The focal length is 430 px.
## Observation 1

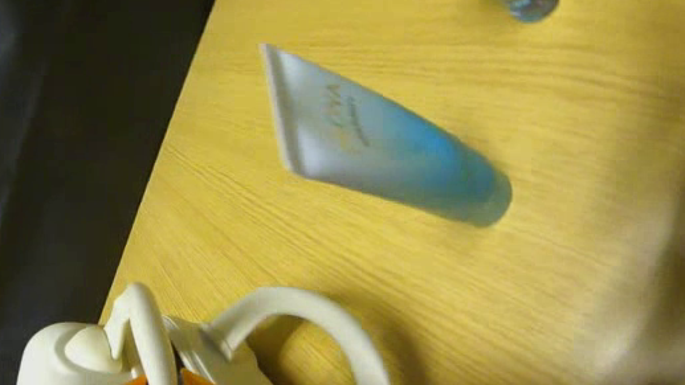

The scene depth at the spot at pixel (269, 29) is 362 millimetres.
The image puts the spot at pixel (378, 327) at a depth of 200 millimetres.
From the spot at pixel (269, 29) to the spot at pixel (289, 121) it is 296 millimetres.
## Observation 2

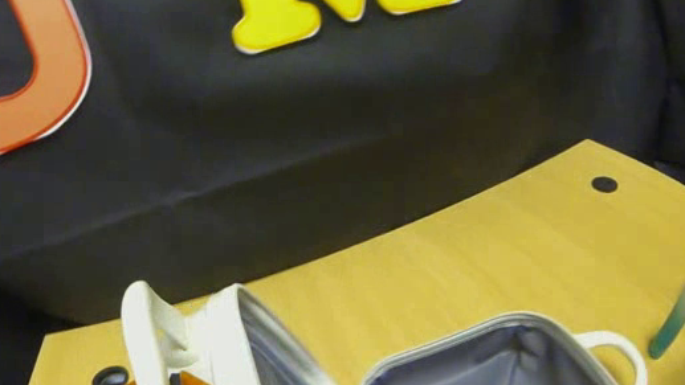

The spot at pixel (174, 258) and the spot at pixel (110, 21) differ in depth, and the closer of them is the spot at pixel (110, 21).
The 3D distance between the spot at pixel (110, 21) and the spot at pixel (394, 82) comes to 352 millimetres.
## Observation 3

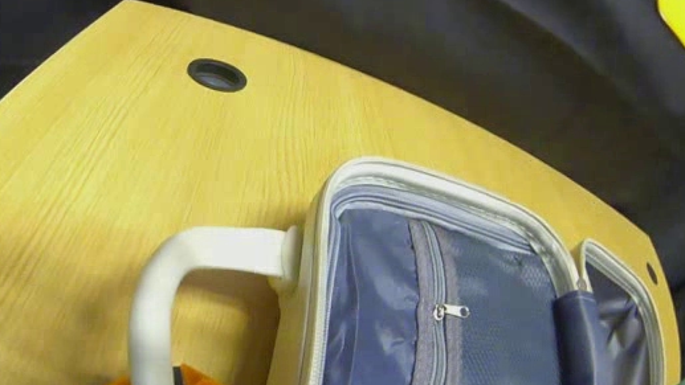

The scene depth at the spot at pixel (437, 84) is 475 millimetres.
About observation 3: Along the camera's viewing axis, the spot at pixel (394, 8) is 393 millimetres out.
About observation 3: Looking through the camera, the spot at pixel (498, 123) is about 527 millimetres away.
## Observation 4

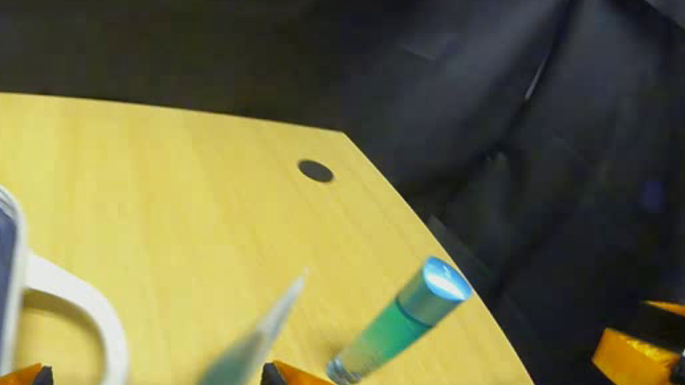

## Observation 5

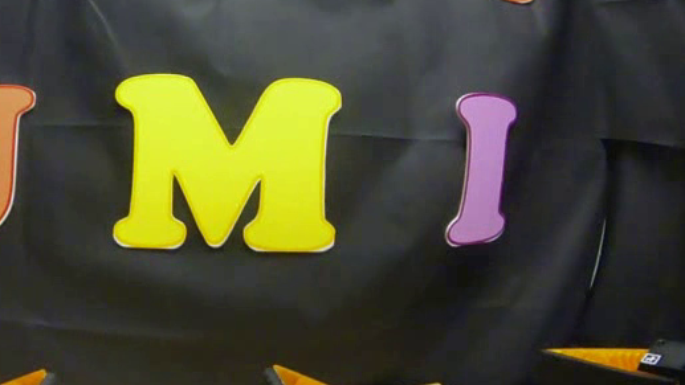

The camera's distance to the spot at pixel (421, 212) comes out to 709 millimetres.
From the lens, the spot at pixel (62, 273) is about 500 millimetres away.
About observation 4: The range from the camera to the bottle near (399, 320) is 278 millimetres.
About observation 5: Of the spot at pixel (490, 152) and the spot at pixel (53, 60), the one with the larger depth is the spot at pixel (490, 152).
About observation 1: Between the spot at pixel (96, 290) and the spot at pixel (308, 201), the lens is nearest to the spot at pixel (308, 201).
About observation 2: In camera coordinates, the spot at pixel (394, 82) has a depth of 531 millimetres.
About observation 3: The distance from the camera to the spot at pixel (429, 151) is 420 millimetres.
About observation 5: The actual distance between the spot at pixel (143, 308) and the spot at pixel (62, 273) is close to 139 millimetres.
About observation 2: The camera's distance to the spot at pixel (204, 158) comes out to 464 millimetres.
